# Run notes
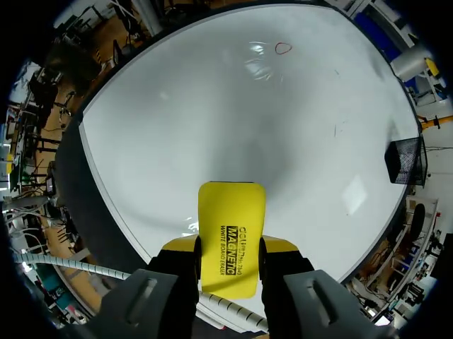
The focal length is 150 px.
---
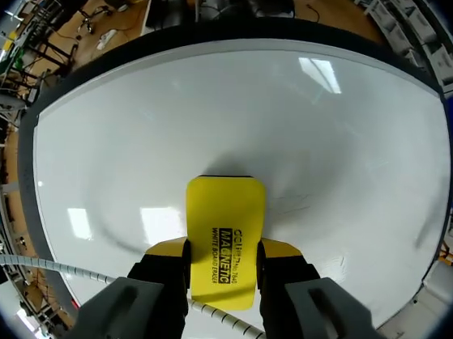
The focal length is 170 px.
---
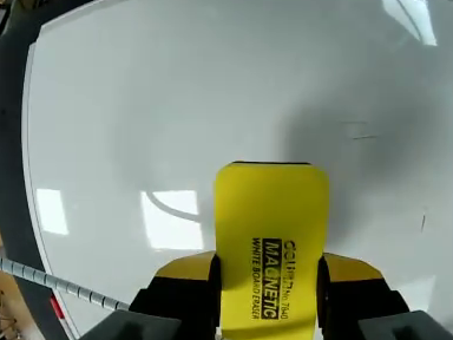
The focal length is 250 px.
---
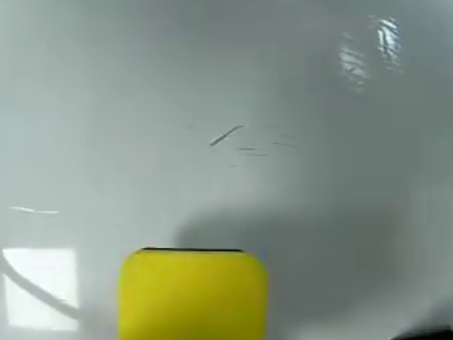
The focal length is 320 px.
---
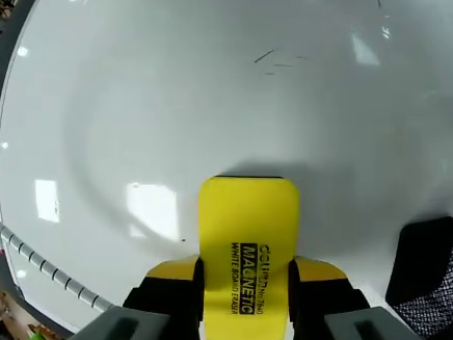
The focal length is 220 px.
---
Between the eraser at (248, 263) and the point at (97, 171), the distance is 12.5 cm.
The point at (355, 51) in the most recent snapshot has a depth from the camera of 12.0 cm.
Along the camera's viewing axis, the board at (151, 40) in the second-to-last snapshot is 16.9 cm out.
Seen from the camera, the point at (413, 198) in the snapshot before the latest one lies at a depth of 17.7 cm.
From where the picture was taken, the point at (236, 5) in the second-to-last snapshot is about 17.9 cm away.
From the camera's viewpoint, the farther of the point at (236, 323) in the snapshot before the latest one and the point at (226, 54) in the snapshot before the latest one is the point at (226, 54) in the snapshot before the latest one.
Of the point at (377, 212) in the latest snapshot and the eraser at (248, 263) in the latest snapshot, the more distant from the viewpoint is the point at (377, 212) in the latest snapshot.
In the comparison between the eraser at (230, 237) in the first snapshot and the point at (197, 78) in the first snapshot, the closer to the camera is the eraser at (230, 237) in the first snapshot.
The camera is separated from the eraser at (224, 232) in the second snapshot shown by 10.1 cm.
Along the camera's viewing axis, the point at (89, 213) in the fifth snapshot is 14.7 cm out.
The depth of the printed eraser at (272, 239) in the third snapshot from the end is 10.1 cm.
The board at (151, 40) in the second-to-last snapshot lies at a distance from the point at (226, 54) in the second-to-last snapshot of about 4.2 cm.
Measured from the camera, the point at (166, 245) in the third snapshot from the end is 21.8 cm away.
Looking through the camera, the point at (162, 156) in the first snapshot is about 17.3 cm away.
